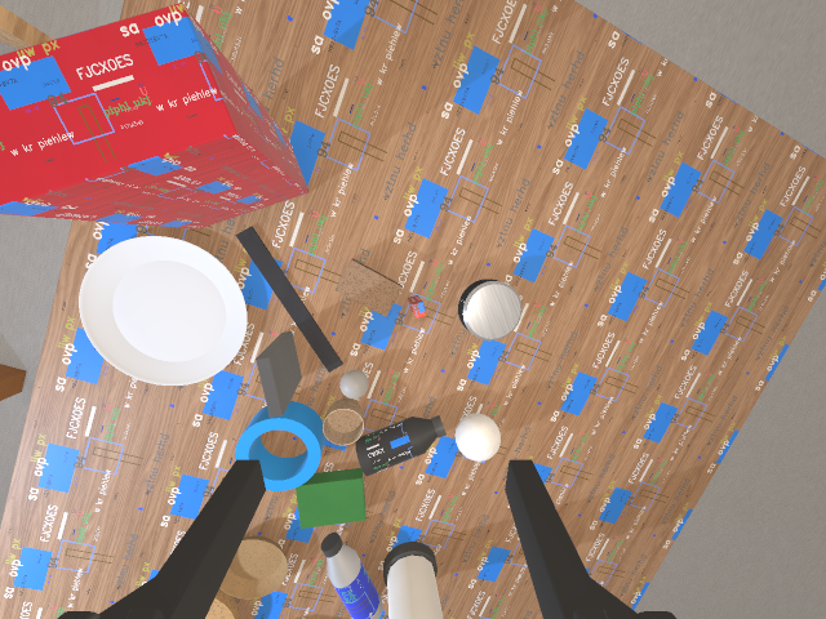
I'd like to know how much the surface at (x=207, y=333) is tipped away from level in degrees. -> 0 degrees
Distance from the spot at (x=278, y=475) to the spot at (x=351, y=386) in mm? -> 165 millimetres
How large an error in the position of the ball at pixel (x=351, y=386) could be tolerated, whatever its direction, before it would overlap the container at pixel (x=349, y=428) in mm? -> 11 millimetres
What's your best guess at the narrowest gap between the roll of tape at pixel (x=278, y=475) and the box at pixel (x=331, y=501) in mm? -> 14 millimetres
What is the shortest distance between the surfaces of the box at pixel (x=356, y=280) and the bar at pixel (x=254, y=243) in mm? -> 50 millimetres
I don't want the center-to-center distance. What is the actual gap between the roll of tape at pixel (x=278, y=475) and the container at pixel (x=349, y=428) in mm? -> 6 millimetres
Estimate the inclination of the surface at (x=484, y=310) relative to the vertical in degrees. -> 90 degrees
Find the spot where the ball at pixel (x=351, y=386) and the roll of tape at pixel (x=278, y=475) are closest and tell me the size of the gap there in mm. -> 57 millimetres
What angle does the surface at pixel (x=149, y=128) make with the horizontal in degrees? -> 0 degrees
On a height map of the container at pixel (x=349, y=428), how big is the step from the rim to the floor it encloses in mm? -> 28 millimetres
